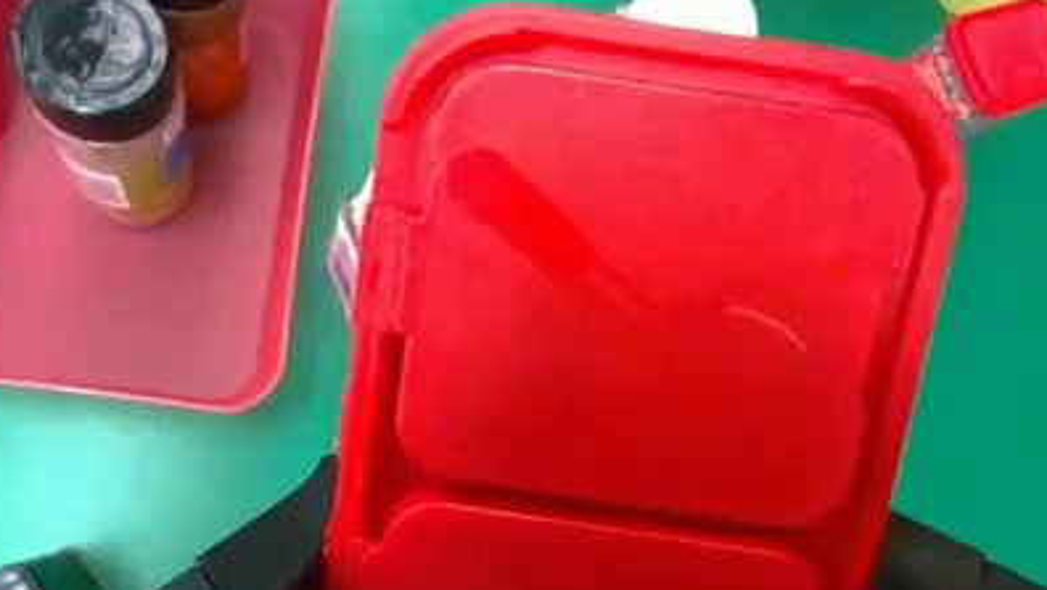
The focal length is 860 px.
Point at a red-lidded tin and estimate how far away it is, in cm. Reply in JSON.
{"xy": [635, 384], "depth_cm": 7.1}
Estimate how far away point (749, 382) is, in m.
0.071
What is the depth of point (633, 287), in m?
0.070
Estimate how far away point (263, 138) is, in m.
0.362
